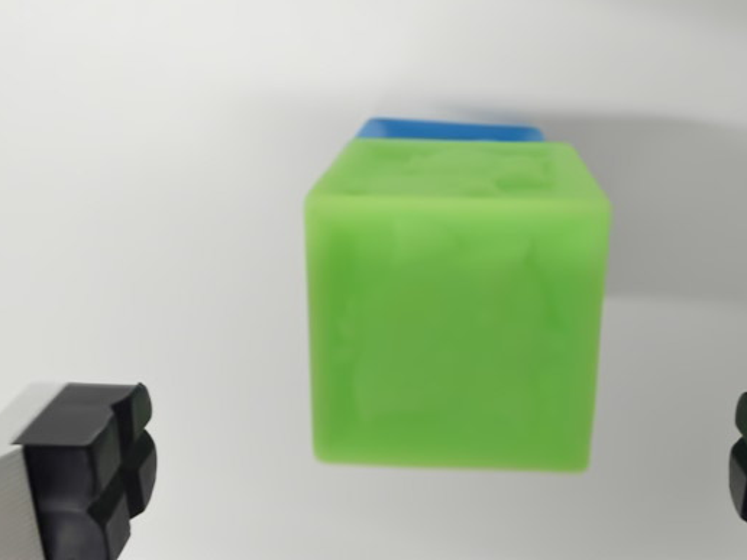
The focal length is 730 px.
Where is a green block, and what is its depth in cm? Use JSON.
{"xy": [455, 252], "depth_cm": 13.0}
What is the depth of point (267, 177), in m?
0.235
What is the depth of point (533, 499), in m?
0.268
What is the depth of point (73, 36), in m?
0.223
